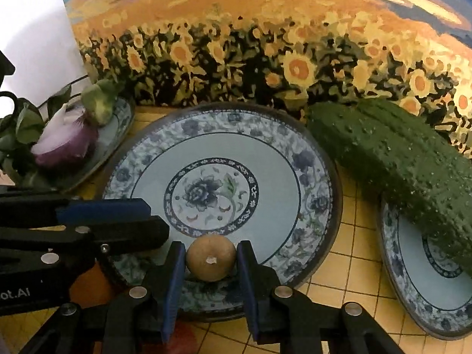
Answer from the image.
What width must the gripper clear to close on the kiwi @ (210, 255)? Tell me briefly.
2.4 cm
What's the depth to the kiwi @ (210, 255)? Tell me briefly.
Close to 11.2 cm.
